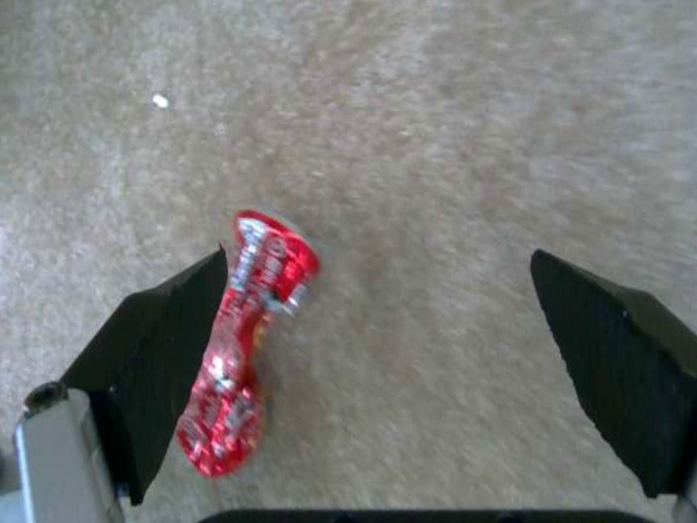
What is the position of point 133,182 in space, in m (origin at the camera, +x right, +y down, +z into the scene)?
(-0.160, -0.044, 0.277)

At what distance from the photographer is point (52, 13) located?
0.317 meters

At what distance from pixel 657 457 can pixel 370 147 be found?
0.613 feet

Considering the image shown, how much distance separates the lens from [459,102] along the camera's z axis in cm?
22.4

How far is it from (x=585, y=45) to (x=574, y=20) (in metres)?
0.013

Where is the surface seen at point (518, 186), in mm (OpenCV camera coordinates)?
(97, -32, 211)

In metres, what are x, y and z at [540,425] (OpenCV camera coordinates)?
(0.102, 0.066, 0.197)

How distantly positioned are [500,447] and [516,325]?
1.99 inches

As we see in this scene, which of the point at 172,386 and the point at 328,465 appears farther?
the point at 328,465

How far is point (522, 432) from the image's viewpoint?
199mm

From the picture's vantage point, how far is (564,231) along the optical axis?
0.203 metres

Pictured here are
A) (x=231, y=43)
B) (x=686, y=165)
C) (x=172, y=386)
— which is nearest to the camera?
(x=172, y=386)

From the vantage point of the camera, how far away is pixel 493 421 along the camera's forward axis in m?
0.203

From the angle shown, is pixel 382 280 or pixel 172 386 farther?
pixel 382 280

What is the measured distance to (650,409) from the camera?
77 mm

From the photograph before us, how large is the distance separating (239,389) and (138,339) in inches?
5.33

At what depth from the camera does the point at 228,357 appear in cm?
20.4

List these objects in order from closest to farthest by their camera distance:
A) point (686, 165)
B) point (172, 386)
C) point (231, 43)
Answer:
point (172, 386) → point (686, 165) → point (231, 43)

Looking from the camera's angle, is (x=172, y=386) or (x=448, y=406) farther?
(x=448, y=406)

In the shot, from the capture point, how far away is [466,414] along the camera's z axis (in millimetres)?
207

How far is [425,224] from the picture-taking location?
0.729 feet

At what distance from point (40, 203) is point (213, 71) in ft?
0.545

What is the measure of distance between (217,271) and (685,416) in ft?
0.384
